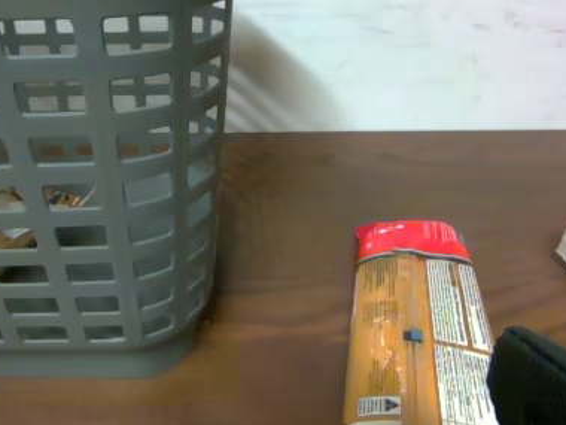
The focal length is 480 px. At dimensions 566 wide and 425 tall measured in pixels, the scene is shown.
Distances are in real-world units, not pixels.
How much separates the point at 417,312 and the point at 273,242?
150 mm

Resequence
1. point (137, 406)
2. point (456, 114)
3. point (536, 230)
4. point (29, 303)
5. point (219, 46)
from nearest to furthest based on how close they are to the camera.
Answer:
point (219, 46) → point (29, 303) → point (137, 406) → point (536, 230) → point (456, 114)

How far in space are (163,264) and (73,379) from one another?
10.2cm

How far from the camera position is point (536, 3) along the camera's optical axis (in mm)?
562

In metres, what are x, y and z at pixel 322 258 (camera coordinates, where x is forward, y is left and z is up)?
(0.405, -0.031, -0.038)

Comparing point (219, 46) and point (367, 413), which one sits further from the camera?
point (367, 413)

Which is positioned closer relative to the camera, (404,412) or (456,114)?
(404,412)

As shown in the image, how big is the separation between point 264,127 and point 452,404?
550 millimetres

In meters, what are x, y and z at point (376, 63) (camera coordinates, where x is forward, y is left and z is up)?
(0.585, -0.110, 0.179)

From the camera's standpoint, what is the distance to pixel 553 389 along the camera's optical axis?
0.076 meters

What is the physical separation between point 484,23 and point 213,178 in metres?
0.468

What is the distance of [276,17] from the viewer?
21.54 inches

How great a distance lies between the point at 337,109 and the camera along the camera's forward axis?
0.615 metres

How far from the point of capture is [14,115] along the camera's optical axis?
171 mm

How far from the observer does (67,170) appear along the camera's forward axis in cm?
18.9

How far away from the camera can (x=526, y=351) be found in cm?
8.4

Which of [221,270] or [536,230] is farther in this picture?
[536,230]

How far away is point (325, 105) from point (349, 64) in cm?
5.7

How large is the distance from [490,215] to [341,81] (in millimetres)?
238

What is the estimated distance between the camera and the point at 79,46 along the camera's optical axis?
15.9 centimetres

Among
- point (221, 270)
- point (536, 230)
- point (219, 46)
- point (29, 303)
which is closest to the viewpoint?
point (219, 46)

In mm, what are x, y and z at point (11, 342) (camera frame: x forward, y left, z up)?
(256, 151, -72)

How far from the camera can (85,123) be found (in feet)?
0.579
